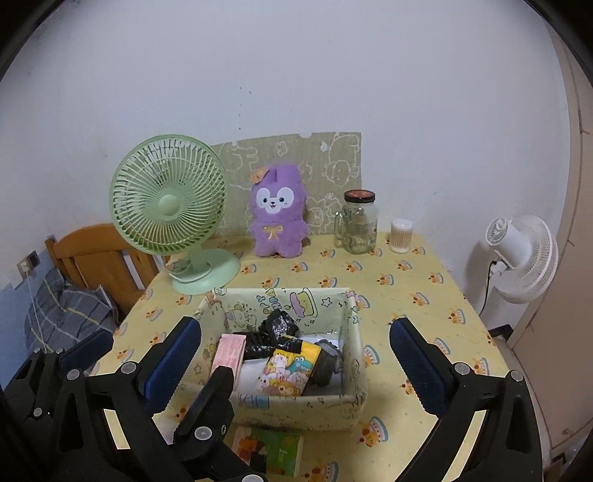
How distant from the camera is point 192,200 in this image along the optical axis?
340mm

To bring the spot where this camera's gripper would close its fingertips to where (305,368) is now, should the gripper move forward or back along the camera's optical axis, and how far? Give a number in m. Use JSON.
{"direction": "forward", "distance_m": 0.091}

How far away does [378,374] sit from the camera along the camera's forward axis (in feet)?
0.86

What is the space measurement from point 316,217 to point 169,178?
15.81 inches

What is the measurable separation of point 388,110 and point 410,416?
0.62 metres

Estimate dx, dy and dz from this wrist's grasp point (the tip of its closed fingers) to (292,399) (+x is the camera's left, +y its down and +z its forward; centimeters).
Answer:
(0.3, 8.3, 3.1)

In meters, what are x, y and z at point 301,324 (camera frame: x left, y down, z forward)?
(-0.010, 0.098, 0.306)

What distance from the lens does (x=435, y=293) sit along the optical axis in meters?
0.38

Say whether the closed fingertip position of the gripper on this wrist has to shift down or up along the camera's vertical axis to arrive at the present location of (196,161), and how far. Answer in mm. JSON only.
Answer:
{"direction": "up", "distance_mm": 186}

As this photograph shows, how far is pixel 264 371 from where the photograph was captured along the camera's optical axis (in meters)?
0.22

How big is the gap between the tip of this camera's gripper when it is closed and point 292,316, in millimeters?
178

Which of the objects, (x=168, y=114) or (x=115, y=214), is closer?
(x=115, y=214)

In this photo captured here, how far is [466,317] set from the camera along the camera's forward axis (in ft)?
1.02

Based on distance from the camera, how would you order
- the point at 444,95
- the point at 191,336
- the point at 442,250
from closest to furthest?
the point at 191,336 < the point at 444,95 < the point at 442,250

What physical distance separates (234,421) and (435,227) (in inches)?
27.57

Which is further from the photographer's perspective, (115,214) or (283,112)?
(283,112)

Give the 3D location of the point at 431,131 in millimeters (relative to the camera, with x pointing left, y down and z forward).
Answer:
(-367, -331, 469)

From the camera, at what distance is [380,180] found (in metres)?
0.55

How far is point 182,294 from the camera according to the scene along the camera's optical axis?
1.488 feet

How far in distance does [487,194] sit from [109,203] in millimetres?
976

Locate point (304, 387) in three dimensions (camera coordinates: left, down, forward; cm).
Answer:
(-1.0, 13.7, 20.6)

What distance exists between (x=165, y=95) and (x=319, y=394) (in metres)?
0.75

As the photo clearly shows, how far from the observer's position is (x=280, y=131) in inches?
19.91

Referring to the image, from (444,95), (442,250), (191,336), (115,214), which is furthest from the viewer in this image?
(442,250)

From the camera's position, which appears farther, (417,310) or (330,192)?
(330,192)

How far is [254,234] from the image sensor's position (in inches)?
21.34

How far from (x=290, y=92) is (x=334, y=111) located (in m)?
0.12
